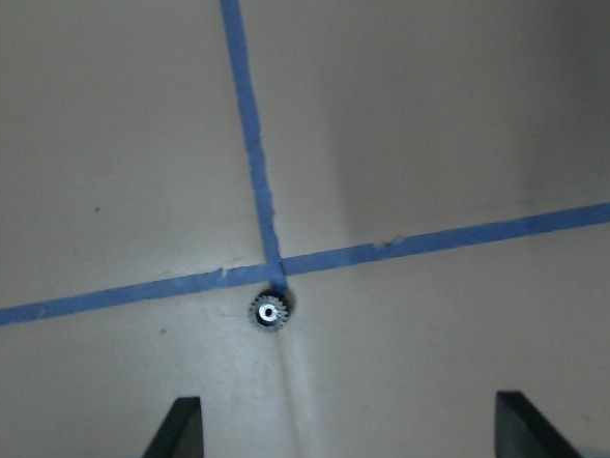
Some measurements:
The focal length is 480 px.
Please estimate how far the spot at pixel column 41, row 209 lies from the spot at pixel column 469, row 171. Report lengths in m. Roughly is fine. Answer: about 0.24 metres
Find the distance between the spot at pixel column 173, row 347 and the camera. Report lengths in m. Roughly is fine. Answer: about 0.27 metres
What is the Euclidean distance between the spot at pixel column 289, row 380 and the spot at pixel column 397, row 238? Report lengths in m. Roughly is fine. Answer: about 0.10 metres
